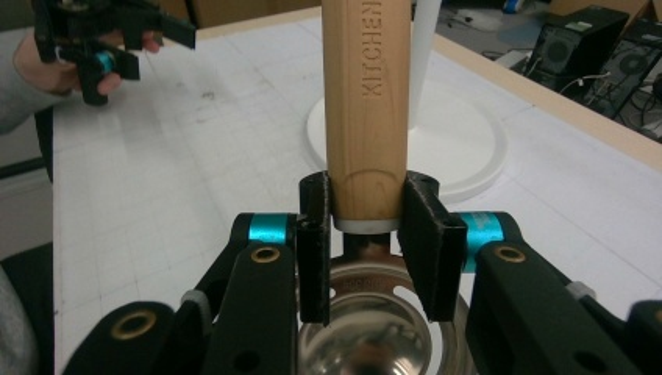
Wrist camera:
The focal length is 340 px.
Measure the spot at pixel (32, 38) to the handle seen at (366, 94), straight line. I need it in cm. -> 40.1 centimetres
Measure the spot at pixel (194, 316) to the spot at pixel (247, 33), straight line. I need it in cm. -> 58.5 centimetres
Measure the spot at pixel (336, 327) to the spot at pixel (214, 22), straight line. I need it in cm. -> 193.4 centimetres
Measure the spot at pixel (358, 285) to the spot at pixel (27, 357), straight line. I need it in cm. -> 29.7 centimetres
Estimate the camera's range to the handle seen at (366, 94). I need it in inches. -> 3.7 inches
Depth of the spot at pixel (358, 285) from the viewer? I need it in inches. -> 4.0 inches
